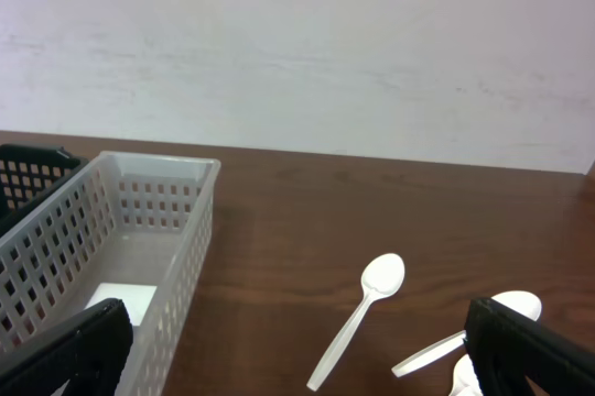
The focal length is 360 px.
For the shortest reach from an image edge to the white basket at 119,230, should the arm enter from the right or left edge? Left.
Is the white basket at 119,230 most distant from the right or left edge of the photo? Right.
